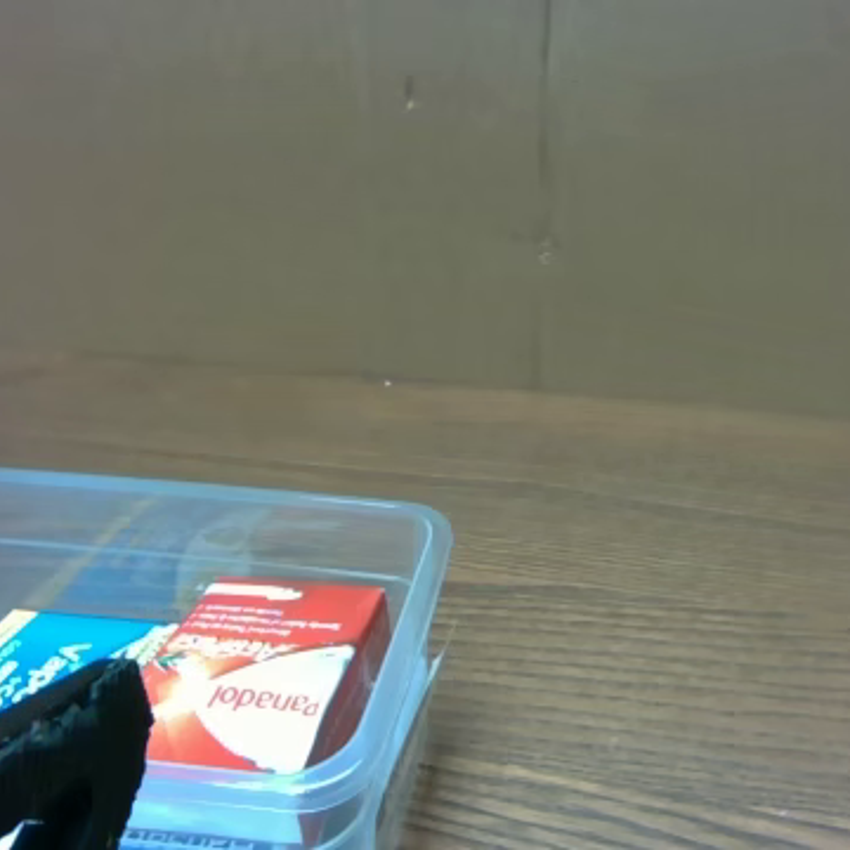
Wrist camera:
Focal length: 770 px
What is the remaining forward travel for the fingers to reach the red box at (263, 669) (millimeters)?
~123 millimeters.
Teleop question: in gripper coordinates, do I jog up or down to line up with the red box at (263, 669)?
Down.
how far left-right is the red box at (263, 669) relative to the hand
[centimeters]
7.9 centimeters to the left.
